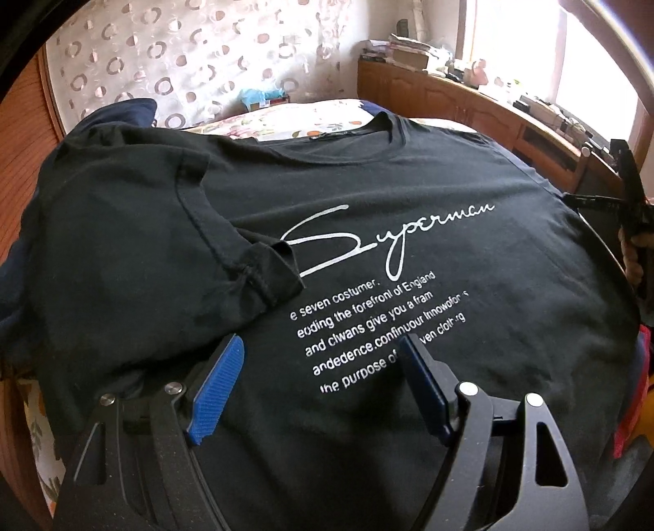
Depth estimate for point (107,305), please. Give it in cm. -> Approx. 8 cm.
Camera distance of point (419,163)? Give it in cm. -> Approx. 23 cm.
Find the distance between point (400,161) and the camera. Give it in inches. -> Approx. 9 in.
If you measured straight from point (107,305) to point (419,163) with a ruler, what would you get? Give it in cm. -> Approx. 28 cm.
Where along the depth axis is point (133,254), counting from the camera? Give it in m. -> Approx. 0.10 m.
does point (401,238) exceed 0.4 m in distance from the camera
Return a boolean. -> False
